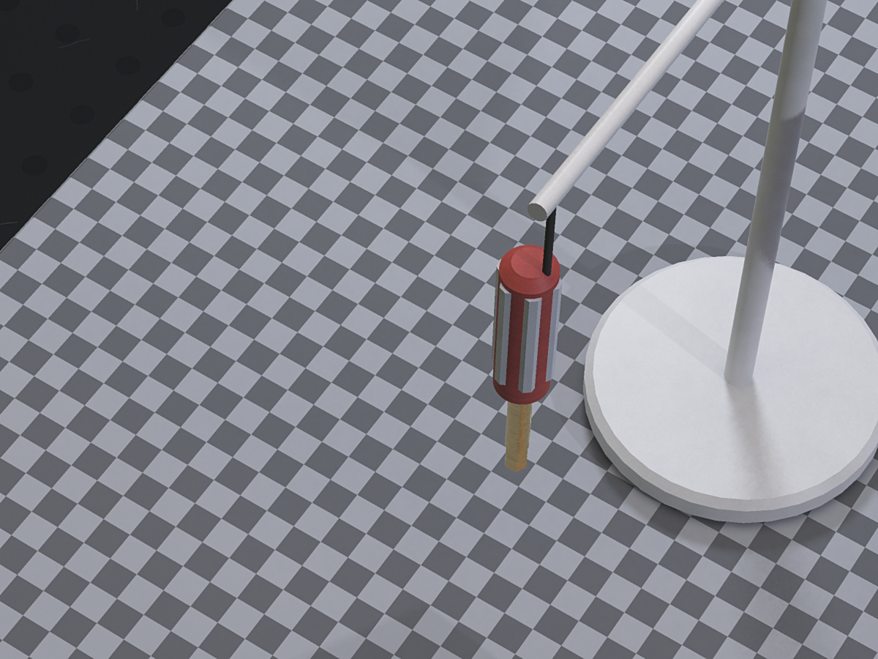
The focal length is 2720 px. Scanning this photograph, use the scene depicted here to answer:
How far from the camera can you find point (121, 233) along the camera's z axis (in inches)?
40.87

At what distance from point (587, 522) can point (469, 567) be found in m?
0.046

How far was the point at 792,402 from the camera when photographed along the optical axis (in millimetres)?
982

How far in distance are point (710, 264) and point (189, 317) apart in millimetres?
196

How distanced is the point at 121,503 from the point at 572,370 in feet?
0.568

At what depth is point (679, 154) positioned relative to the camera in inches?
41.90

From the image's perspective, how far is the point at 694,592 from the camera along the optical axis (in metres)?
0.953

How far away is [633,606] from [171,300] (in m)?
0.212

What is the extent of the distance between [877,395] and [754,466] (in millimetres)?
56

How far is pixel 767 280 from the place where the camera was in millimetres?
933

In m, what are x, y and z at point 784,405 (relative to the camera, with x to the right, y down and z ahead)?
(0.125, 0.027, 0.981)

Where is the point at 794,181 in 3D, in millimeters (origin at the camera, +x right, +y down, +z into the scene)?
(138, -57, 1057)

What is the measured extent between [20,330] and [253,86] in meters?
0.144

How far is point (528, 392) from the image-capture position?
2.373ft

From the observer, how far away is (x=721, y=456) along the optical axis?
968 millimetres

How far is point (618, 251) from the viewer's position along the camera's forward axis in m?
1.037

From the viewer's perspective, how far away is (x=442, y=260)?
1033 mm

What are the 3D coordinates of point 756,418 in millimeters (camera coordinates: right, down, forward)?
(114, 32, 978)
